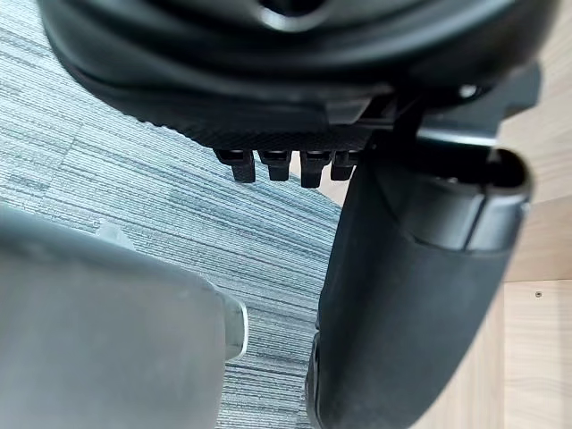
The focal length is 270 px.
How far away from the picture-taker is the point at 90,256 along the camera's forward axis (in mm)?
69

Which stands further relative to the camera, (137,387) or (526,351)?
(526,351)

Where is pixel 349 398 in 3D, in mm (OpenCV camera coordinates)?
(12, 39, 61)

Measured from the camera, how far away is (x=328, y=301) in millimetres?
65

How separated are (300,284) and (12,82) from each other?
56.5 cm

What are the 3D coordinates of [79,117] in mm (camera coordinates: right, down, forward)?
(-345, -175, 424)

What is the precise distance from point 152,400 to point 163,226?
416mm

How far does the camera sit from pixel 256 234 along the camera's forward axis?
1.671 feet

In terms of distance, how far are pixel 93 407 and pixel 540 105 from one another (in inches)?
15.01

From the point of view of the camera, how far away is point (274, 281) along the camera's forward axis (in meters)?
0.51

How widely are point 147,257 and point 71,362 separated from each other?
30mm

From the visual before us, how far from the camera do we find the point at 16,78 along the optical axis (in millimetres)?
396

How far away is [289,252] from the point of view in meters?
0.53

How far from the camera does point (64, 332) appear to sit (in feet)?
0.20

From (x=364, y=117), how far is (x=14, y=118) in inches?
22.10

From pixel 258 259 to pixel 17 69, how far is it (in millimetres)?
479

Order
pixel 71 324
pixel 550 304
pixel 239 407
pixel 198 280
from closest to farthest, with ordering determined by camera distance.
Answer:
pixel 71 324, pixel 198 280, pixel 239 407, pixel 550 304

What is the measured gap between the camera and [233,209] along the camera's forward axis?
500mm

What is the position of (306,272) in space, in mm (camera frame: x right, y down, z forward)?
(17, 89, 538)

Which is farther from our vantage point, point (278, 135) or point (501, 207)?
point (278, 135)

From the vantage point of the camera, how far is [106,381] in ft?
0.21

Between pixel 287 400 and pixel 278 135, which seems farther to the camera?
pixel 287 400

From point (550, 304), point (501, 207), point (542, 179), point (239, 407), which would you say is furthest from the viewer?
point (550, 304)
